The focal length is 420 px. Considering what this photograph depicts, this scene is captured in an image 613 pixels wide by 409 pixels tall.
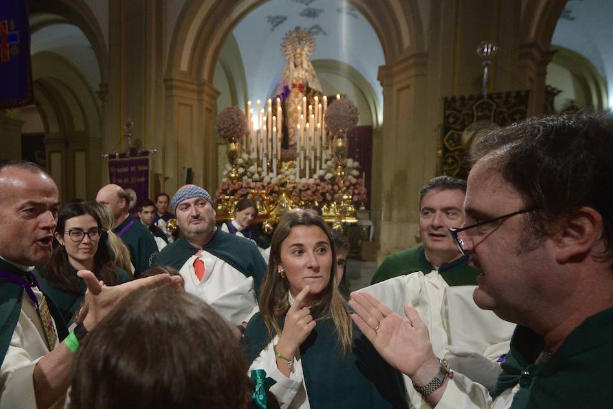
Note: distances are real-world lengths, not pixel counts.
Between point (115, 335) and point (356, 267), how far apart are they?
7.94 m

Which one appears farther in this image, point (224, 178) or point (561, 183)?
point (224, 178)

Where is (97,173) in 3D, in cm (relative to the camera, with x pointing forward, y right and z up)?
(1516, -779, 116)

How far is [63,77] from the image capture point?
47.5ft

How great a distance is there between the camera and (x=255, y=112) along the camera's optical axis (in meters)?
7.65

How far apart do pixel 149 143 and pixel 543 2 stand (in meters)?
7.00

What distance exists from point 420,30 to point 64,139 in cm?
1340

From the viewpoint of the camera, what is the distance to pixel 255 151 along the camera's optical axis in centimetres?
747

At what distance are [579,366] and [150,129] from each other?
328 inches

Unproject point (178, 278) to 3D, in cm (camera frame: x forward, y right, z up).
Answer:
(163, -51, -30)

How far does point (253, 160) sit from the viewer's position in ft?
24.1

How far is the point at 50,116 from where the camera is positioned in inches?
594

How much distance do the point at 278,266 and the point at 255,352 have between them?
0.49 meters

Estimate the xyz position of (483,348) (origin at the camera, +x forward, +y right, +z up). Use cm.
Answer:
(245, 99, -82)

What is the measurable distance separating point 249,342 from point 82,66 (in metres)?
15.5

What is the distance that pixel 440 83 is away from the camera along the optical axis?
22.7 ft

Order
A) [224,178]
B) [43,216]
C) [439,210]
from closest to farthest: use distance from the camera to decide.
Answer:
[43,216] → [439,210] → [224,178]

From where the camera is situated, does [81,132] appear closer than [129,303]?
No

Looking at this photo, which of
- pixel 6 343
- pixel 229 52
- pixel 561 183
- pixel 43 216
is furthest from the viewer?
pixel 229 52

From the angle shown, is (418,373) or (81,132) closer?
(418,373)

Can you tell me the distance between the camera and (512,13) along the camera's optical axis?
22.7 ft

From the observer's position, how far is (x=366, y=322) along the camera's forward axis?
167 cm

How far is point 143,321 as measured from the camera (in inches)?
28.2
